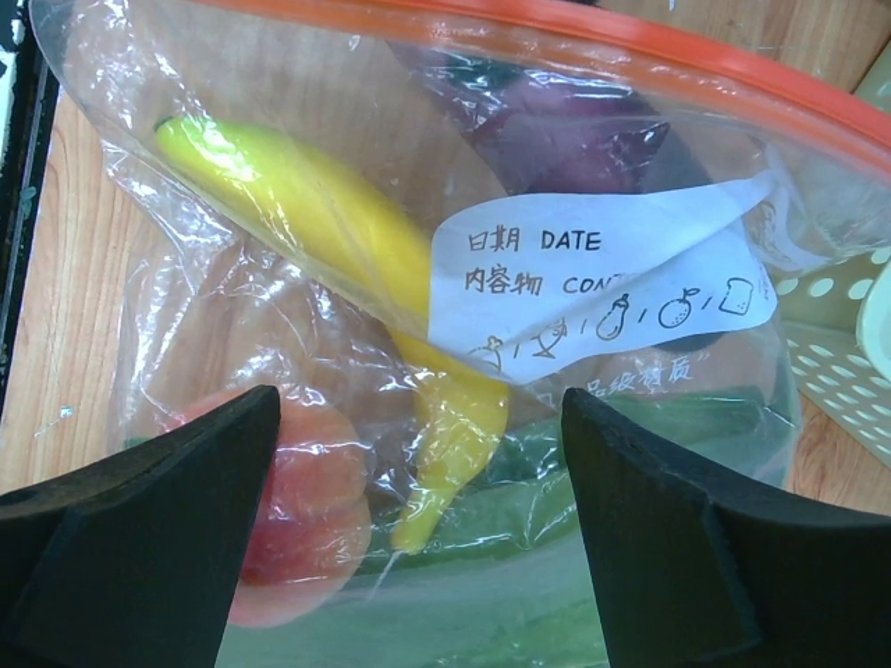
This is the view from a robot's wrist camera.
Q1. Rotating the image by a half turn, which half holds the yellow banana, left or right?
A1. right

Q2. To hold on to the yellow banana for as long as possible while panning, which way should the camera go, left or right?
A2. left

